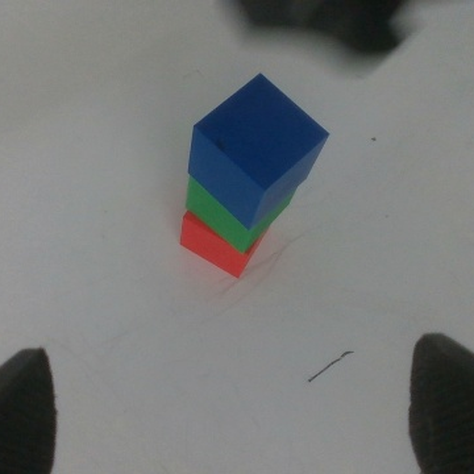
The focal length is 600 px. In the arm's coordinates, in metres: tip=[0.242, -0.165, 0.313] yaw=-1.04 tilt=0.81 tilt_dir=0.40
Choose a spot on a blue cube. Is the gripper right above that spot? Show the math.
Blue cube: pixel (258, 138)
Spot straight below the gripper: below the image
Offset right in the image ≈ 0.034 m
Offset up in the image ≈ 0.148 m
Image right, in the arm's axes = (cos(yaw), sin(yaw)) = (cos(-1.04), sin(-1.04)) = (0.506, -0.862)
Image up, in the arm's axes = (-sin(yaw), cos(yaw)) = (0.862, 0.506)
Move = offset right · image right + offset up · image up = 0.034 · (0.506, -0.862) + 0.148 · (0.862, 0.506) = (0.145, 0.046) m
Target = tip + move = (0.242, -0.165) + (0.145, 0.046) = (0.387, -0.119) m
Distance to move = √(0.145² + 0.046²) = 0.152 m
Lined up (within 0.02 m)? 0.152 ≥ 0.02, so no
